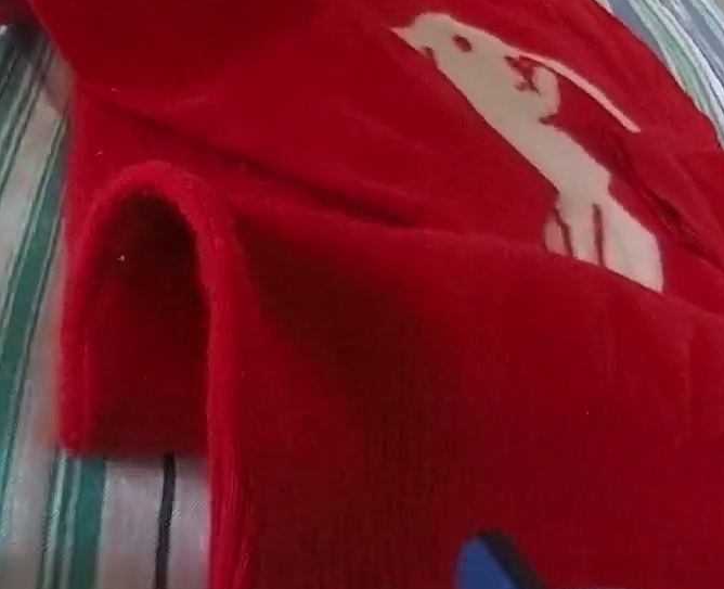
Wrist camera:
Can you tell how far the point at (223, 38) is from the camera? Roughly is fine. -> The point at (223, 38) lies at roughly 18 centimetres from the camera.
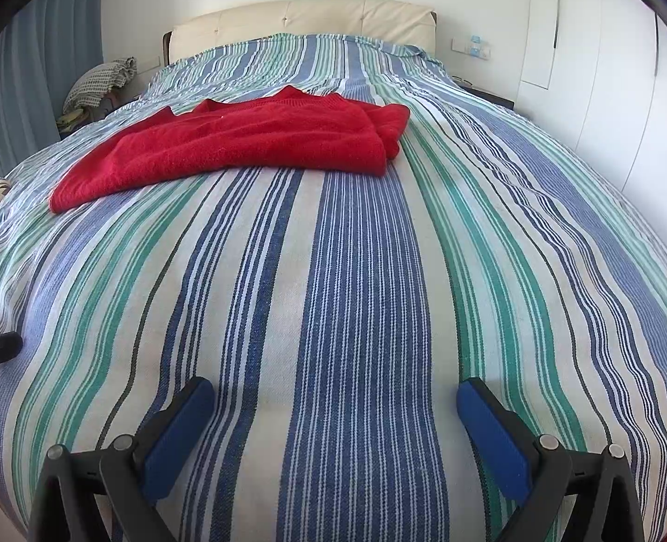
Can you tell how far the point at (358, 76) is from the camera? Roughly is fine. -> The point at (358, 76) lies at roughly 78 centimetres from the camera.
